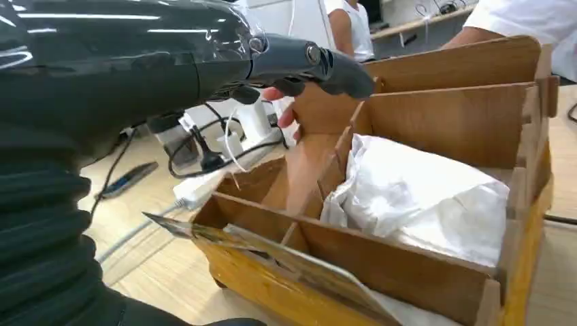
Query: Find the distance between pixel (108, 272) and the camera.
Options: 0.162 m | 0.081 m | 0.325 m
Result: 0.325 m
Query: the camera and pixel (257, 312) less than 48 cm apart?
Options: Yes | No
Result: Yes
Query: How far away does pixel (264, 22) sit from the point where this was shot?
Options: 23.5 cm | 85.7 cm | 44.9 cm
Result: 44.9 cm
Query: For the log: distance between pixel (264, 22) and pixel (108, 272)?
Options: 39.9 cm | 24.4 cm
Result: 39.9 cm
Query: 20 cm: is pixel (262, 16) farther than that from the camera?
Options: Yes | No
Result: Yes
